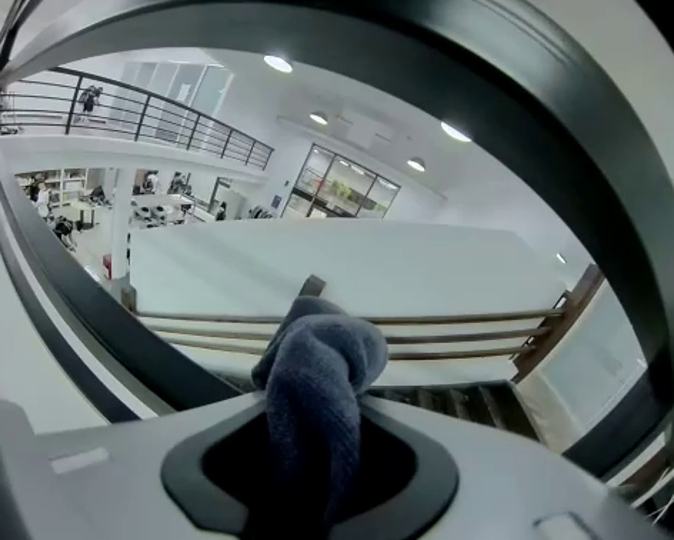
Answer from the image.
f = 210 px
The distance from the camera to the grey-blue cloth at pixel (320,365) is 7.7 cm.
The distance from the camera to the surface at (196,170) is 395.4 cm.
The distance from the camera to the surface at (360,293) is 158.7 cm.
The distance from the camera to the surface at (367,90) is 436.3 cm.
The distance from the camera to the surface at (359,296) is 159.2 cm.
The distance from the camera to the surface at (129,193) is 274.2 cm.
